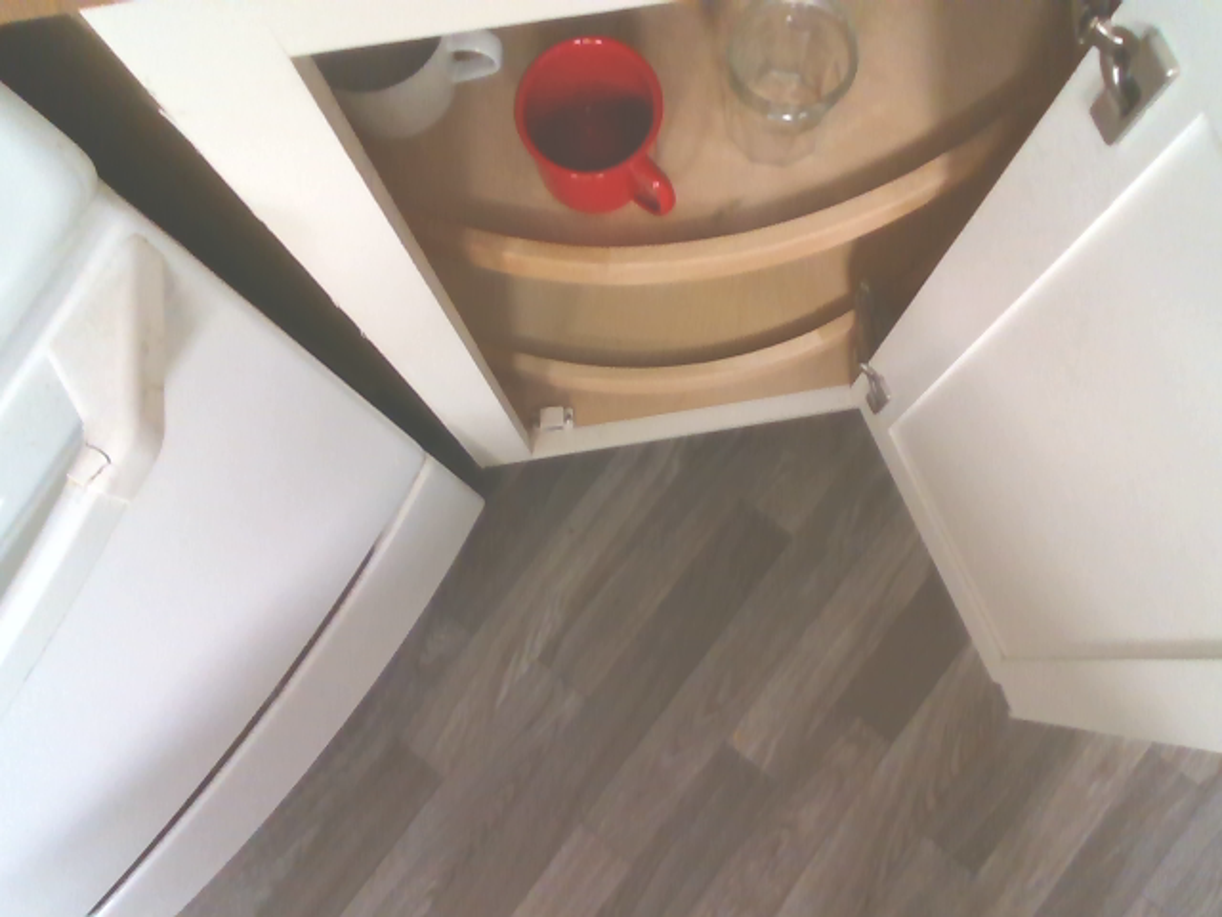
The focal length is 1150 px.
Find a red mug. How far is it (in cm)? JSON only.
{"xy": [587, 109], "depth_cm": 77.1}
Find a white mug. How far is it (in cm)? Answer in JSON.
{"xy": [401, 109], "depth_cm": 73.4}
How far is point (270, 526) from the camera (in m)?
0.689
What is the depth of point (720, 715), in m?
1.139
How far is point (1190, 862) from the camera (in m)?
1.102
